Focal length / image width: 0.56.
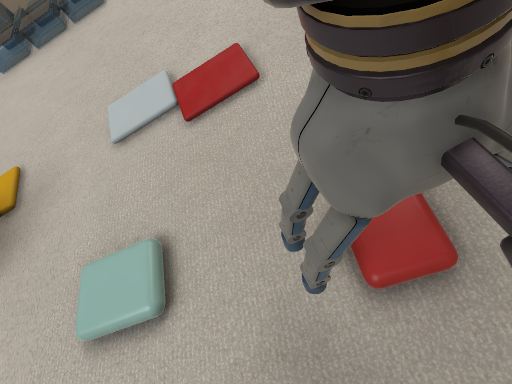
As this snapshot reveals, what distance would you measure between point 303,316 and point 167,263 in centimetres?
16.8

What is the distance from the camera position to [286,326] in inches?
10.32

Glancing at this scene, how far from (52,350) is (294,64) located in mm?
476

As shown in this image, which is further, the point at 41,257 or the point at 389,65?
the point at 41,257

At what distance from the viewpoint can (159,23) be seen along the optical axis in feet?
2.05

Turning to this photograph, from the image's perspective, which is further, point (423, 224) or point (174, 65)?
point (174, 65)

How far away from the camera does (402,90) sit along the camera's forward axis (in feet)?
0.26

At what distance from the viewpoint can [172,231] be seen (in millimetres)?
358

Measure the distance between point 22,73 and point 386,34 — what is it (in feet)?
3.35

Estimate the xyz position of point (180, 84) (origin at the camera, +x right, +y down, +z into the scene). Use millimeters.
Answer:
(-122, -174, 472)

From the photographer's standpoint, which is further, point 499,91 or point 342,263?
point 342,263

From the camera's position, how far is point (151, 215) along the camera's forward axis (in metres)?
0.38

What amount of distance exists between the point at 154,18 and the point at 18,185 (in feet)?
1.45

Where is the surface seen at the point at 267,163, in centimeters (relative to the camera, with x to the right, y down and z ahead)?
(1.4, -3.4, 35.2)

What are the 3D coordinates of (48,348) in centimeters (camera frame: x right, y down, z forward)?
(-24.7, 18.6, 34.7)

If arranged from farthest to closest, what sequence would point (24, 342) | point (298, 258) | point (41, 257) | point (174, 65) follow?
point (174, 65) → point (41, 257) → point (24, 342) → point (298, 258)

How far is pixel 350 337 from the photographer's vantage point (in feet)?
0.79

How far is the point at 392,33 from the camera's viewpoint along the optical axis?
66mm

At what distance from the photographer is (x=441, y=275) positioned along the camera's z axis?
237mm

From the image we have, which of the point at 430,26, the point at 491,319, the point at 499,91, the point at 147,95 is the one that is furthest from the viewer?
the point at 147,95

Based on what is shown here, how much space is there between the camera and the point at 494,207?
0.09 metres

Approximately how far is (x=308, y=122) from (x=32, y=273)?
478mm

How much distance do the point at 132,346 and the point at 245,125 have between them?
292mm
